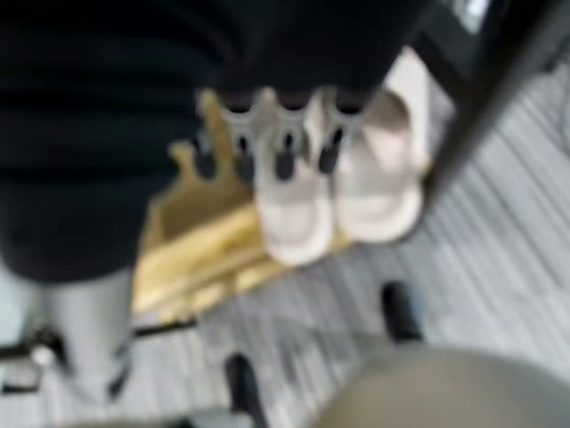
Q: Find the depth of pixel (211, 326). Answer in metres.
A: 0.666 metres
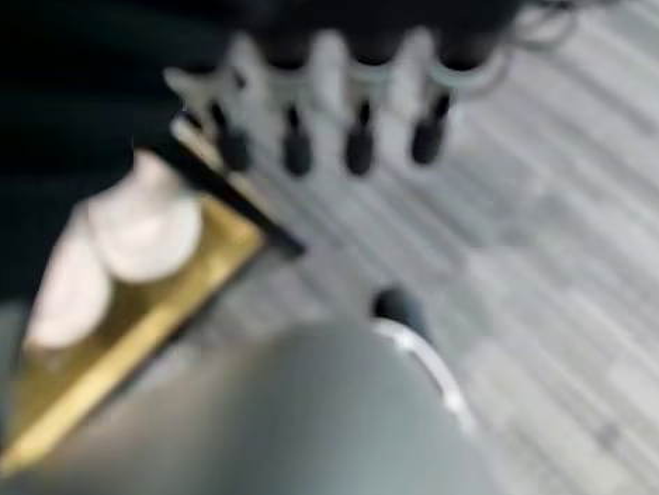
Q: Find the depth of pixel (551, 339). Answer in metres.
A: 0.562 metres
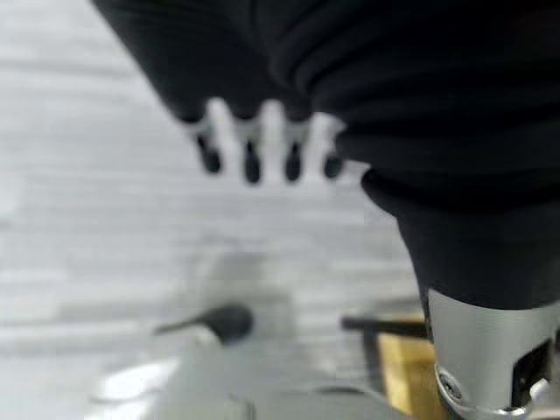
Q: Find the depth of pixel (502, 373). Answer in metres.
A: 0.104 metres
